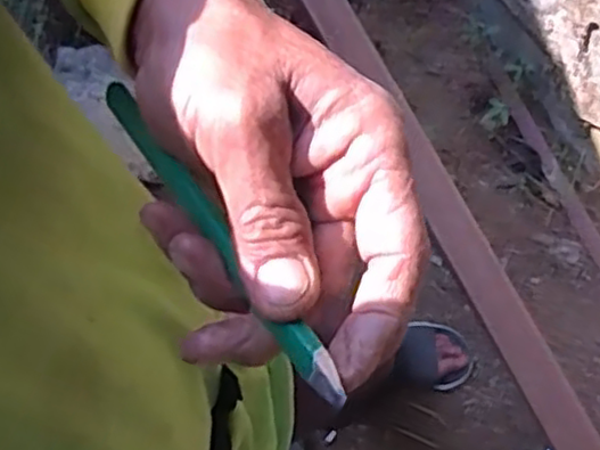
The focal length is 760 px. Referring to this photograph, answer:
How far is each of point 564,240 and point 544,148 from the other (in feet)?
0.549

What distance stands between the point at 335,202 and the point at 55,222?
4.41 inches

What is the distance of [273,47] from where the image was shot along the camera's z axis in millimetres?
232

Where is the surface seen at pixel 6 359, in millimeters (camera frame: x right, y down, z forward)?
(-91, 43, 246)

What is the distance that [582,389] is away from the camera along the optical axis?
1146 mm

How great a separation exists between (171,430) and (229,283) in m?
0.134

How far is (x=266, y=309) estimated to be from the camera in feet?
0.721

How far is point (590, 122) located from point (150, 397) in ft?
3.407

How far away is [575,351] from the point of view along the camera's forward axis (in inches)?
45.99

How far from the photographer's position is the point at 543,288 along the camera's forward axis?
1.209 meters

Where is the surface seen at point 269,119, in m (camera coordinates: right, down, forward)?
(-0.008, -0.029, 0.220)

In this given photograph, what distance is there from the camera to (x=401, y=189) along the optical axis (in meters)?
0.223

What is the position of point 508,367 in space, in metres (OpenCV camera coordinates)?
(0.333, 0.227, 1.172)

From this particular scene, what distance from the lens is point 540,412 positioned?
114.2 centimetres

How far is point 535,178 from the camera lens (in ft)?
4.069

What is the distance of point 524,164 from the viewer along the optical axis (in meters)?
1.255

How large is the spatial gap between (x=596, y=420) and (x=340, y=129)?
1062mm
